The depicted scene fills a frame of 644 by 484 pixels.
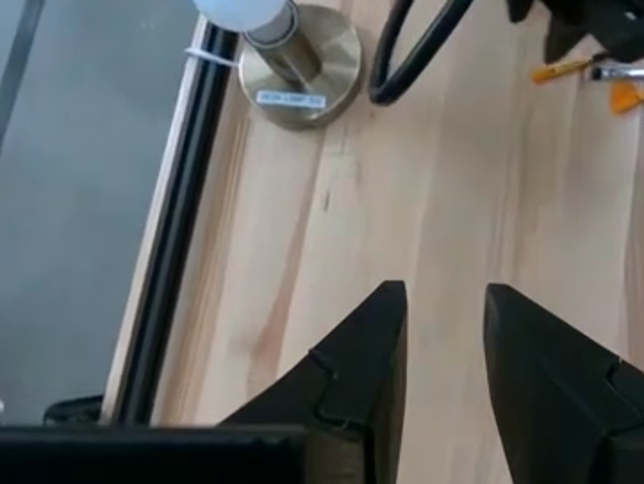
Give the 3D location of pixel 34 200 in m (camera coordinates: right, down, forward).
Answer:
(-0.781, -0.115, 1.684)

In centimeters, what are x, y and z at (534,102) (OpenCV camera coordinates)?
(14.9, -9.8, 38.7)

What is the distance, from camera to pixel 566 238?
365 mm

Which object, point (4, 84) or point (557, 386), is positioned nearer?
point (557, 386)

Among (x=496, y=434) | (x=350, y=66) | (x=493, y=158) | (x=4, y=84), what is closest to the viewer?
(x=496, y=434)

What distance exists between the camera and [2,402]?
1599 mm

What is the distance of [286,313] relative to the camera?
0.430m

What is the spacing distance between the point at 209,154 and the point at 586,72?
293 millimetres

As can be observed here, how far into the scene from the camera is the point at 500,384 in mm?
90

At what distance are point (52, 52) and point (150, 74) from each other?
362mm

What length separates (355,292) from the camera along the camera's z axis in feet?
1.355

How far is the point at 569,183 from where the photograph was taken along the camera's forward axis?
0.369 meters

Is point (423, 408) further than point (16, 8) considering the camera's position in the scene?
No

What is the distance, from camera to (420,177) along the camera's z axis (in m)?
0.409

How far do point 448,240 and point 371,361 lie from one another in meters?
0.329

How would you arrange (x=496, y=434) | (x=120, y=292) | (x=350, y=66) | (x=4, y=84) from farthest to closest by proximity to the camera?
(x=4, y=84)
(x=120, y=292)
(x=350, y=66)
(x=496, y=434)

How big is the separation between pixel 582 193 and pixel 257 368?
0.259 m

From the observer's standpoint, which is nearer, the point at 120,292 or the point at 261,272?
the point at 261,272

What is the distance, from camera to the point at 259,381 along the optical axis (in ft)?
1.408

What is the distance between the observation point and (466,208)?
0.393 meters

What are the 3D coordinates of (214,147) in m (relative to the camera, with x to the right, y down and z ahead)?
(-0.084, -0.076, 0.476)

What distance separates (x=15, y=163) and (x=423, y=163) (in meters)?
1.630

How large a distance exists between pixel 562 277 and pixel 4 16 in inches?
79.07
